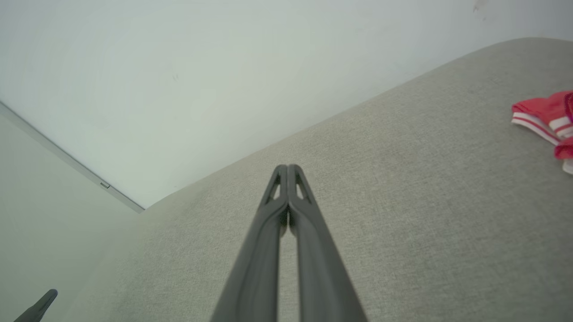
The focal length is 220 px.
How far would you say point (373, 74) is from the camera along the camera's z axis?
570 millimetres

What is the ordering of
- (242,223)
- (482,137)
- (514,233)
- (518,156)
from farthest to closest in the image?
(242,223)
(482,137)
(518,156)
(514,233)

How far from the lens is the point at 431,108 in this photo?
0.306m

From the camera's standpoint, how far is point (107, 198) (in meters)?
0.941

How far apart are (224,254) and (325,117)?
480 millimetres

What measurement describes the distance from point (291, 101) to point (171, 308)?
1.764ft

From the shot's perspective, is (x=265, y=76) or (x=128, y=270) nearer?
(x=128, y=270)

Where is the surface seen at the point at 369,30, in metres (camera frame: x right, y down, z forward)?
(0.202, -0.306, 0.514)

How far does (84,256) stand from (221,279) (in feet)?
2.869

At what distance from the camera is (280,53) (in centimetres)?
56.9

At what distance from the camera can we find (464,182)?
204 mm

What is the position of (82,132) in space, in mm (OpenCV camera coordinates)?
(-773, -99, 808)

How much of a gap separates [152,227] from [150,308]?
0.836ft

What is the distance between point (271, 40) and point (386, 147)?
16.62 inches

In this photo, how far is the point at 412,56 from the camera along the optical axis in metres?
0.534

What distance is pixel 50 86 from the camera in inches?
27.87

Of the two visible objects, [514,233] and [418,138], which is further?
[418,138]

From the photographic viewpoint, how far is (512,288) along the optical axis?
0.139 m

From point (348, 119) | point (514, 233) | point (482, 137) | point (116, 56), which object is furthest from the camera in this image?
point (116, 56)

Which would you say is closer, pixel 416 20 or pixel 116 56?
pixel 416 20

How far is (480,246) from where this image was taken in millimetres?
165

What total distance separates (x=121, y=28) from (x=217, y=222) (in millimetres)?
608

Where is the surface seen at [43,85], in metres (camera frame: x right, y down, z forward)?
(-0.835, -0.250, 0.710)
